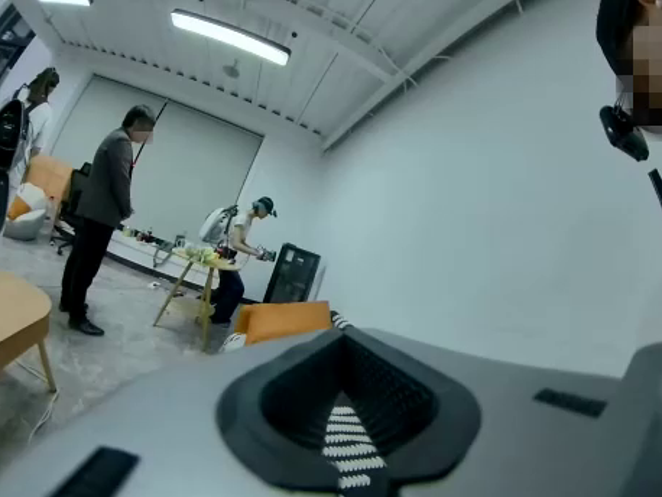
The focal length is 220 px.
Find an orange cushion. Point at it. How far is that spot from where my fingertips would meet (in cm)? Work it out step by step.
Where the fingertips would meet: at (352, 321), depth ~ 11.0 cm
Orange cushion: at (278, 318), depth ~ 110.7 cm
Ahead = object depth - fingertip depth = 110.7 - 11.0 = 99.7 cm
Right of the fingertips ~ -32.9 cm
Down from the fingertips ~ 47.6 cm
Straight-line distance = sqrt(ahead**2 + right**2 + down**2) = sqrt(99.7**2 + (-32.9)**2 + 47.6**2) = 115.3 cm
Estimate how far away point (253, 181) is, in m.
2.65
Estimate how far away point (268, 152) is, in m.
2.73
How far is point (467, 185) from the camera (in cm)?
85.6
